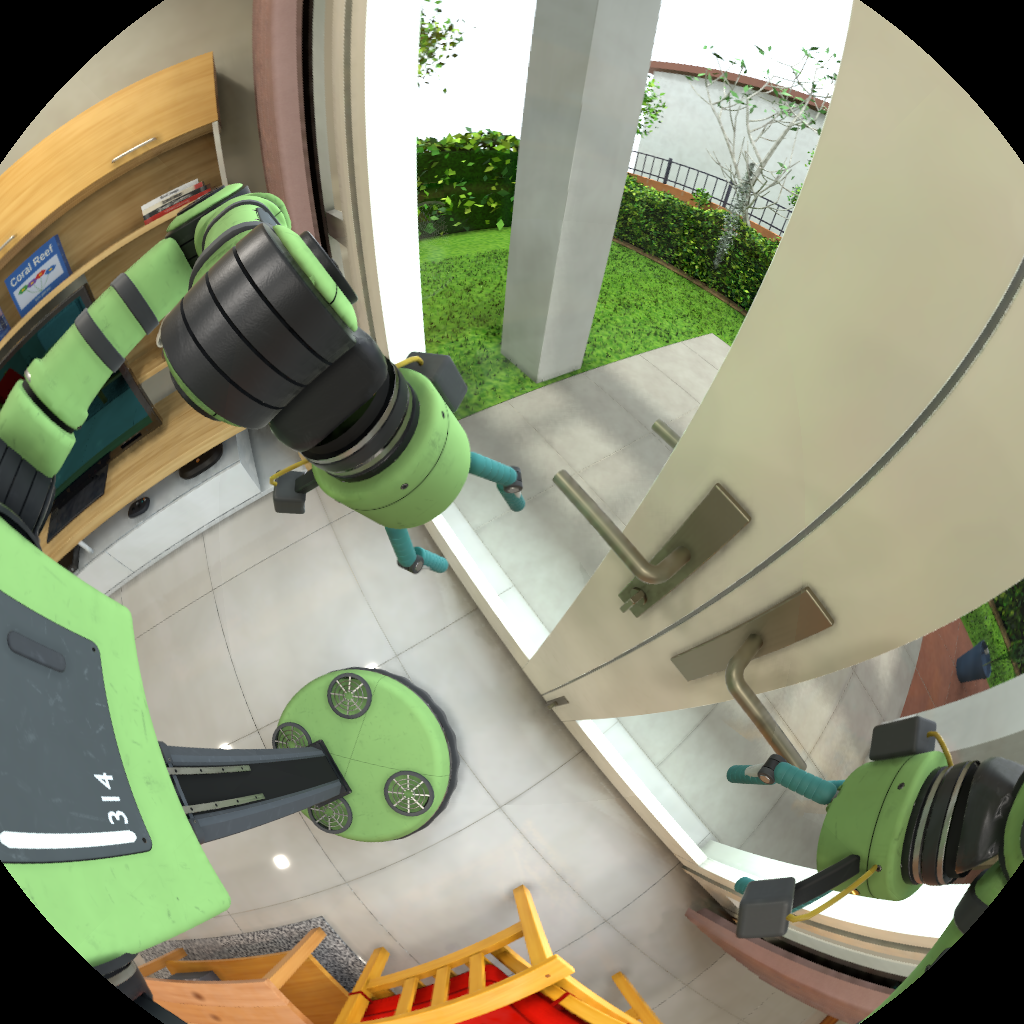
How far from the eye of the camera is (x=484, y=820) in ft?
3.01

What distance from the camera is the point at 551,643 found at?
0.78 m

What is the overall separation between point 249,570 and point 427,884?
1386 mm

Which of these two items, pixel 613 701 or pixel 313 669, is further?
pixel 313 669

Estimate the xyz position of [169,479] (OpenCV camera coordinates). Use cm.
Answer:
(-157.2, -14.9, 119.7)

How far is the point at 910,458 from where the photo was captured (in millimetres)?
113

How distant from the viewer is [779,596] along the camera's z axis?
232mm

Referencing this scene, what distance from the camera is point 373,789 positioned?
76.4cm

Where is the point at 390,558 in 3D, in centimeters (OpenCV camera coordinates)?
(-47.4, 18.1, 139.6)

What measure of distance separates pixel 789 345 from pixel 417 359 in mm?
214

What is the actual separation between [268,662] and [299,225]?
1.40 m

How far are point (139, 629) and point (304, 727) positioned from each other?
1.16 metres

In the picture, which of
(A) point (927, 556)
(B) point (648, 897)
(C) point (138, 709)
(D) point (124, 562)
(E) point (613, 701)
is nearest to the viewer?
(A) point (927, 556)

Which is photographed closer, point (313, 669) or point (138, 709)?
point (138, 709)

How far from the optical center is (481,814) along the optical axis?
929mm

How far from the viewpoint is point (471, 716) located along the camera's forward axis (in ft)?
3.65

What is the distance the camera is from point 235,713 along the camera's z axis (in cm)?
98.1

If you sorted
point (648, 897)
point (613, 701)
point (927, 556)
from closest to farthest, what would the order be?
point (927, 556)
point (613, 701)
point (648, 897)

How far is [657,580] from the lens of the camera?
0.28 meters

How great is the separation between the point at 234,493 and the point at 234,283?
1731mm

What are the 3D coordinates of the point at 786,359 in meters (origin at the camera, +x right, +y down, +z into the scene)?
(0.156, -0.086, 0.159)

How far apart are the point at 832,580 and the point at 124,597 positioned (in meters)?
2.37
